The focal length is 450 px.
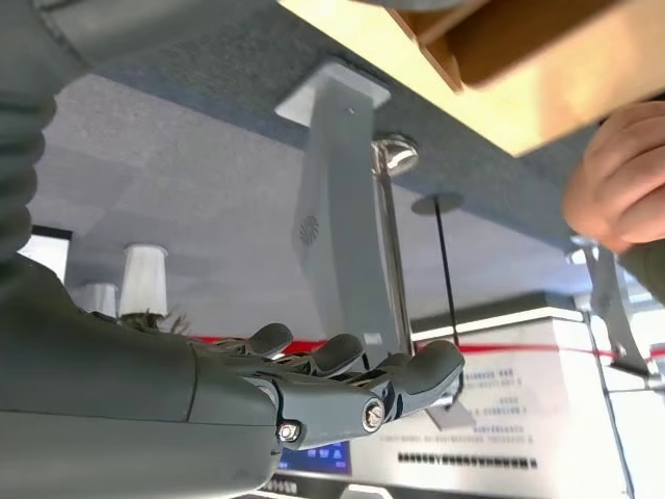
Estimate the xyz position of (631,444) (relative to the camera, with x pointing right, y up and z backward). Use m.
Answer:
(3.252, -2.123, -4.839)

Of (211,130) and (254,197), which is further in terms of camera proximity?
(254,197)

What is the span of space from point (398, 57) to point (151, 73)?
124.3 centimetres

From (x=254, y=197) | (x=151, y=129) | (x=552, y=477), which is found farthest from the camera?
(x=552, y=477)

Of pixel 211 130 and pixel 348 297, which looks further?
pixel 211 130

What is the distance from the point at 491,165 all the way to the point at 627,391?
4.298 metres

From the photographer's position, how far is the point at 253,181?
209.4 centimetres

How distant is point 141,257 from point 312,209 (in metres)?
1.721

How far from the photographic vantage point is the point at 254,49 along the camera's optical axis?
1338 millimetres

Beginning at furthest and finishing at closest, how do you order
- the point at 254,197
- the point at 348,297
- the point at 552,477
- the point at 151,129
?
the point at 552,477 → the point at 254,197 → the point at 151,129 → the point at 348,297

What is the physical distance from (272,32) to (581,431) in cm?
475.5

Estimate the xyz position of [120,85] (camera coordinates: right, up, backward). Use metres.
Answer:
(-0.682, 0.525, -1.424)

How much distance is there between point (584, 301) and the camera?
17.254 feet

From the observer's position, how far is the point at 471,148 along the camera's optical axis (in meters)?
1.998

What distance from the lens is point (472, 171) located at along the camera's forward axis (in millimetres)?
2196

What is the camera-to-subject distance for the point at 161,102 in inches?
59.82

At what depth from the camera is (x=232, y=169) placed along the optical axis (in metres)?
1.982

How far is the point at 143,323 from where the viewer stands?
8.444ft

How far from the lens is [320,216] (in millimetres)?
1332

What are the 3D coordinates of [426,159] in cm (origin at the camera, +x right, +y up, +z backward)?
(42.9, 41.0, -205.4)

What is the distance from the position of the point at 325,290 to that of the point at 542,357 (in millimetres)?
4291

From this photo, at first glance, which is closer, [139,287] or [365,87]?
[365,87]

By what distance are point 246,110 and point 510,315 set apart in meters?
4.421
